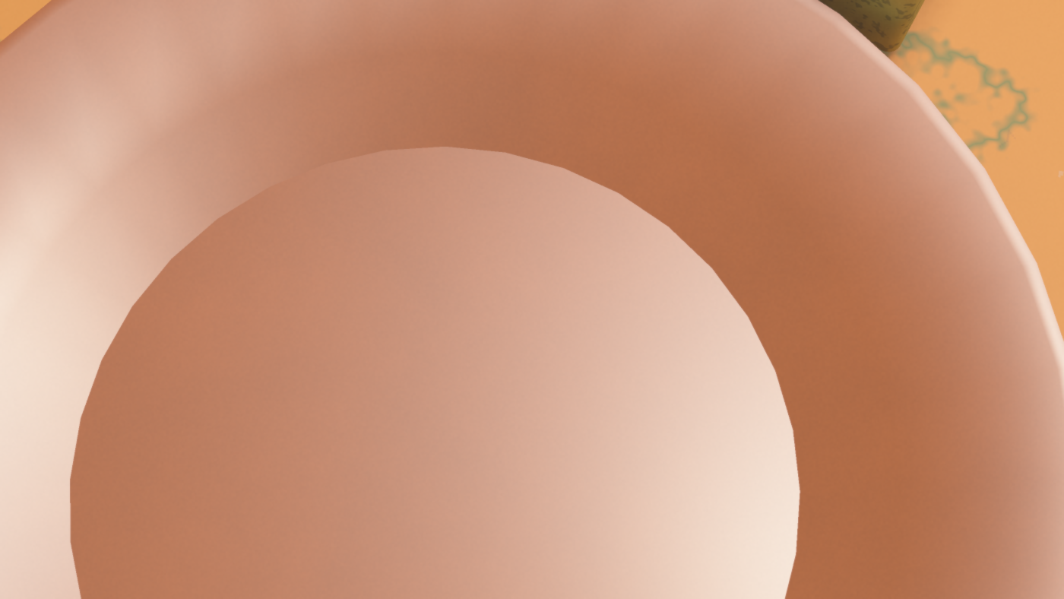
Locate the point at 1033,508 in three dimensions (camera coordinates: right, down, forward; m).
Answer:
(0.096, 0.040, 0.408)

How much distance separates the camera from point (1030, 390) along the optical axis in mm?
414

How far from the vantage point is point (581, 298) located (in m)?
0.435

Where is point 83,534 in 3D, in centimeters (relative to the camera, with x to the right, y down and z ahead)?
(-8.8, 4.6, 41.9)

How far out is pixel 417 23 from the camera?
44.5cm

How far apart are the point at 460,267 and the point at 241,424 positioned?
0.055 meters

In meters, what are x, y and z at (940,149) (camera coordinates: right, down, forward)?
(0.082, -0.030, 0.428)

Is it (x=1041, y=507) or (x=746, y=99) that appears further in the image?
(x=746, y=99)

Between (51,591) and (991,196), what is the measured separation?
0.200m

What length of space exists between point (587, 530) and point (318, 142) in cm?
9.8

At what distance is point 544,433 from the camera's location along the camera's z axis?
1.398ft

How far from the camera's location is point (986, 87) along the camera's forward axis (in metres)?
0.455

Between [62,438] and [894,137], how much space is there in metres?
0.177

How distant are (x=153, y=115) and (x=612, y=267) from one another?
9.9cm

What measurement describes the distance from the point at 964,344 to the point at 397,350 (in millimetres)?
113

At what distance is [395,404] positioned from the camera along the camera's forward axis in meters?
0.428

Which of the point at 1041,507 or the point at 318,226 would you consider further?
the point at 318,226

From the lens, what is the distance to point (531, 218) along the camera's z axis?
440mm

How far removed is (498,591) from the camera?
1.365 feet

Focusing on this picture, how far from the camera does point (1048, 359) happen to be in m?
0.415
